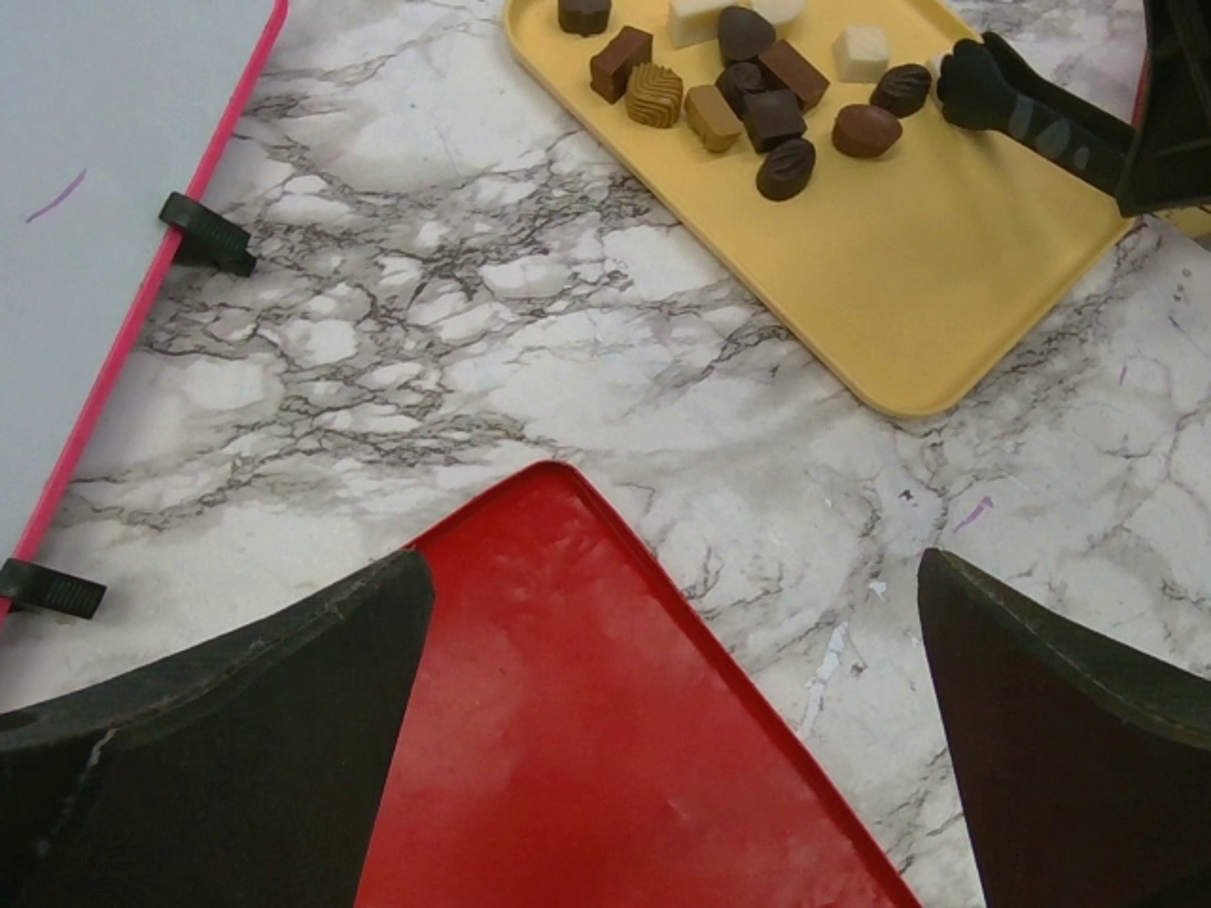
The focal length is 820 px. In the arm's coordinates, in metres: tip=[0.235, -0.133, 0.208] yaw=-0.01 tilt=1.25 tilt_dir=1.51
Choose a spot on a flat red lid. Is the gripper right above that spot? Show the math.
Flat red lid: pixel (602, 738)
Spot straight below the gripper: (609, 685)
Offset right in the image ≈ -0.002 m
Offset up in the image ≈ -0.020 m
Image right, in the arm's axes = (cos(yaw), sin(yaw)) = (cos(-0.01), sin(-0.01)) = (1.000, -0.010)
Image up, in the arm's axes = (-sin(yaw), cos(yaw)) = (0.010, 1.000)
Move = offset right × image right + offset up × image up = -0.002 × (1.000, -0.010) + (-0.020) × (0.010, 1.000) = (-0.002, -0.020) m
Target = tip + move = (0.235, -0.133) + (-0.002, -0.020) = (0.233, -0.153) m
Length of the move = √((-0.002)² + (-0.020)²) = 0.02010 m
Lined up (within 0.02 m)? 0.02010 ≥ 0.02, so no
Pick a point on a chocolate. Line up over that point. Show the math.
Chocolate: pixel (757, 106)
Spot straight below the gripper: (609, 685)
Offset right in the image ≈ 0.061 m
Offset up in the image ≈ 0.282 m
Image right, in the arm's axes = (cos(yaw), sin(yaw)) = (cos(-0.01), sin(-0.01)) = (1.000, -0.010)
Image up, in the arm's axes = (-sin(yaw), cos(yaw)) = (0.010, 1.000)
Move = offset right × image right + offset up × image up = 0.061 × (1.000, -0.010) + 0.282 × (0.010, 1.000) = (0.064, 0.281) m
Target = tip + move = (0.235, -0.133) + (0.064, 0.281) = (0.299, 0.148) m
Length of the move = √(0.064² + 0.281²) = 0.288 m
Lined up to begin with (within 0.02 m)? 0.288 ≥ 0.02, so no
